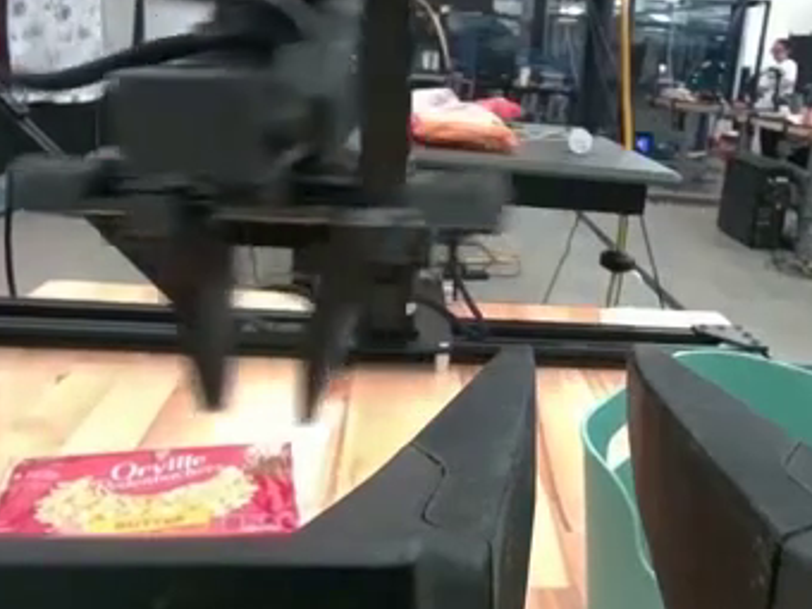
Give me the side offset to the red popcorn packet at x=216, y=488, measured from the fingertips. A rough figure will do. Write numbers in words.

Left eight inches.

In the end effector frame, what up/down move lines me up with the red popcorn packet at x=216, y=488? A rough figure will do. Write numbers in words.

Down ten inches.

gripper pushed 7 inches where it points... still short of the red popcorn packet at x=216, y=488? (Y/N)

Y.

